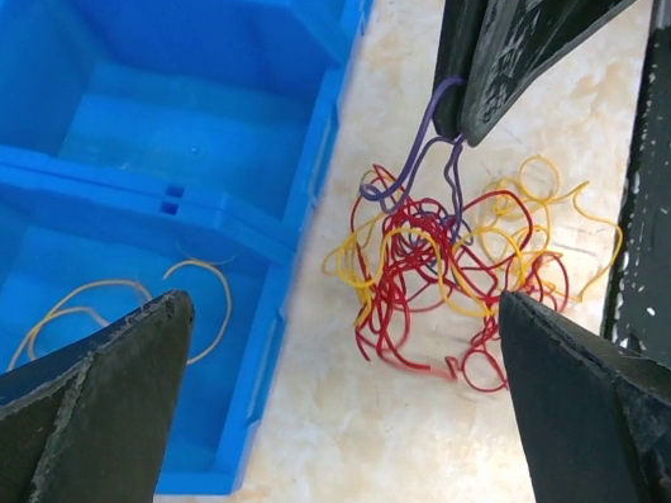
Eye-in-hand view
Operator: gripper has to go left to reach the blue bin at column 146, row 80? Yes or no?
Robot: yes
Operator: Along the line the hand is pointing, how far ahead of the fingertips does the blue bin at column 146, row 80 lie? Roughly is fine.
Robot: 13 in
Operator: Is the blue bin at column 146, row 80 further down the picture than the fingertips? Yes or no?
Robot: no
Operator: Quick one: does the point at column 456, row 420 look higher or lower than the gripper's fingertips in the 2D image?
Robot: lower
